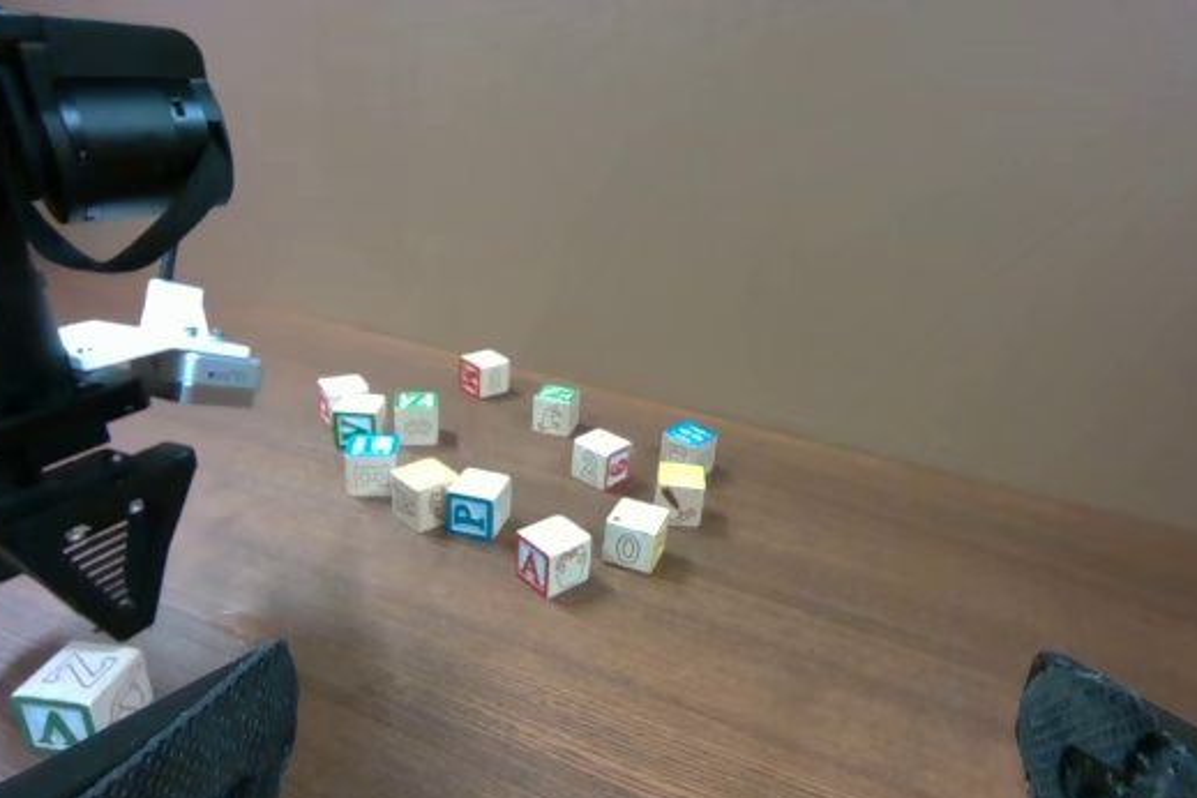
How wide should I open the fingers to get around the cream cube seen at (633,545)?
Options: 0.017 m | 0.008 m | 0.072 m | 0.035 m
0.035 m

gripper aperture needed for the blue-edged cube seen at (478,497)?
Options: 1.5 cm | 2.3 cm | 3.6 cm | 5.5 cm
3.6 cm

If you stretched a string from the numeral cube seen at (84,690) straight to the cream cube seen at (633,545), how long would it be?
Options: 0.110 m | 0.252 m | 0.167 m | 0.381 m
0.252 m

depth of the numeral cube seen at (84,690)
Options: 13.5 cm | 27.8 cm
27.8 cm

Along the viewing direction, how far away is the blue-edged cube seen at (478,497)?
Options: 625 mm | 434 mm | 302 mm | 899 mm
434 mm

